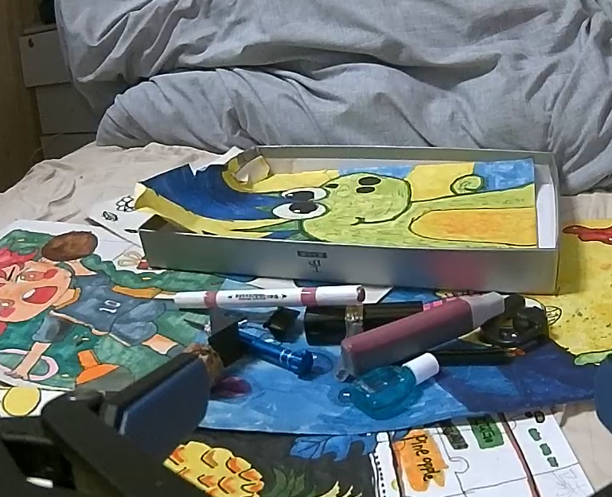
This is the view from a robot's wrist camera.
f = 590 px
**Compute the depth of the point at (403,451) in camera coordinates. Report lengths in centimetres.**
The camera is 24.7 cm from the point at (403,451).

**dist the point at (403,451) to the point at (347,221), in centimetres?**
About 31.1 cm, straight-line.

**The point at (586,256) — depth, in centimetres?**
Somewhere near 41.7 cm.

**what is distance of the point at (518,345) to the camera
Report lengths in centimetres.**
30.7 cm, roughly.

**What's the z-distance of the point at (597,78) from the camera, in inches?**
I'd estimate 22.7 in.

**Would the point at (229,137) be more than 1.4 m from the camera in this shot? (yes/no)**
no

